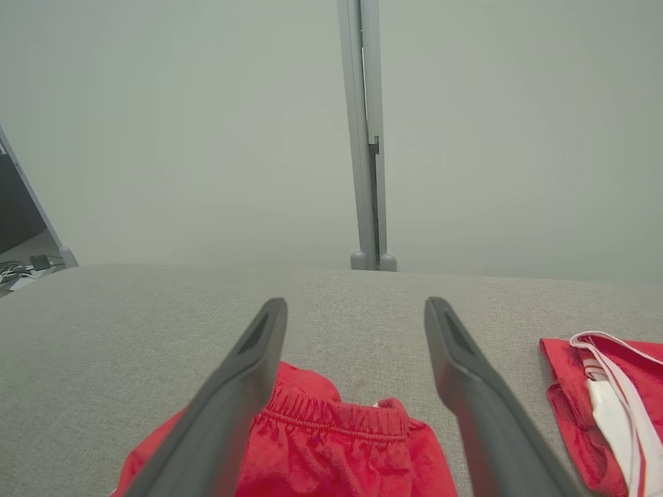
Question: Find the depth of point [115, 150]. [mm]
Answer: 890

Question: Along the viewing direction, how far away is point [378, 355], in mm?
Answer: 314

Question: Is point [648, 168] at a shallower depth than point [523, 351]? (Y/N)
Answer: N

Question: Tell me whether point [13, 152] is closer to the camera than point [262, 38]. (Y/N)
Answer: N

